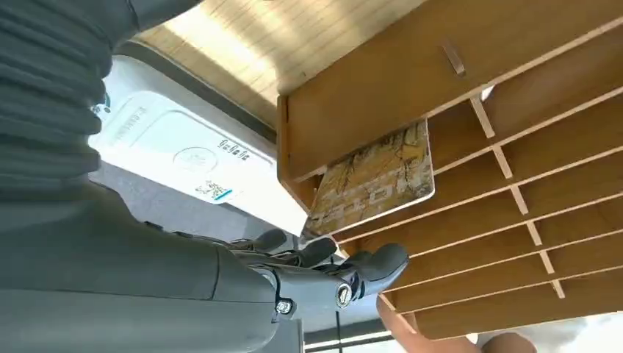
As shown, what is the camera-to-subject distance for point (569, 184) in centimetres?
15.8

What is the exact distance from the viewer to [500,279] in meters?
0.198

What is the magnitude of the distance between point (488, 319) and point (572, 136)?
136 mm

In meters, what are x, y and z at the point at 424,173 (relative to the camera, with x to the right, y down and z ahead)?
(0.037, -0.002, 0.105)

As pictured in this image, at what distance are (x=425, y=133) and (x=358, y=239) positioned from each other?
100 millimetres

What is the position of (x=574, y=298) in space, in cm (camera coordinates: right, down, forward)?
(16.2, 7.4, 19.4)

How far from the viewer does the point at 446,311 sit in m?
0.233

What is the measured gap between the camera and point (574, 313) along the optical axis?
0.629 ft

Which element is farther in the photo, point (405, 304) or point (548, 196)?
point (405, 304)

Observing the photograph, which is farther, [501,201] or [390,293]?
[390,293]

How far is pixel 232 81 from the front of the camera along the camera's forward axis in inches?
7.94

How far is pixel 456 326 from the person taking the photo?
0.740 feet

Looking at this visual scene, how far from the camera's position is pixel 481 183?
15.9 centimetres

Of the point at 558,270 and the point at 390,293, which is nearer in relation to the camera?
the point at 558,270

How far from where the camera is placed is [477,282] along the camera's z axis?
20.5 cm

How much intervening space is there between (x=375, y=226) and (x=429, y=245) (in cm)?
3.5
